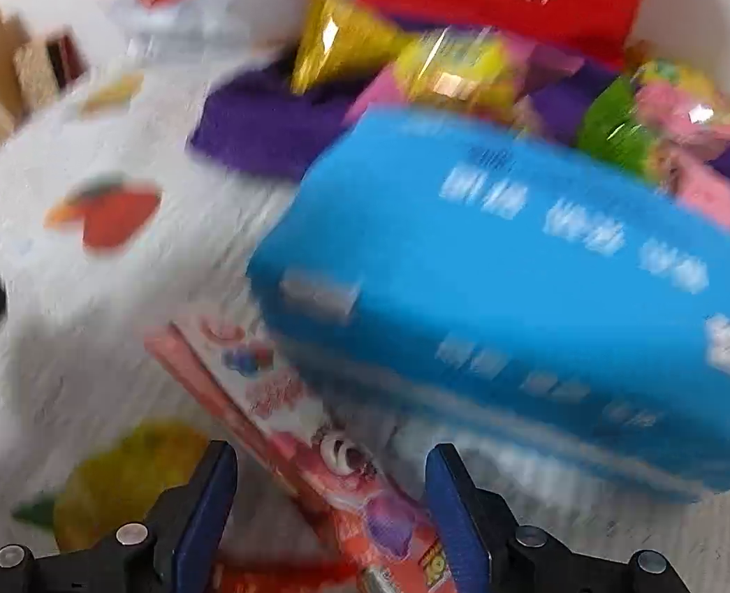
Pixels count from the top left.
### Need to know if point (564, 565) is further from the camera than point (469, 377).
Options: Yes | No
No

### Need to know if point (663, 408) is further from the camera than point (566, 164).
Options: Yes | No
No

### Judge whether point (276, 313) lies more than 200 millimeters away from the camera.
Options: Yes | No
No

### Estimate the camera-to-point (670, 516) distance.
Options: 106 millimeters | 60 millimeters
106 millimeters

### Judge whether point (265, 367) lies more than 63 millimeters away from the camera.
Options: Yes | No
Yes

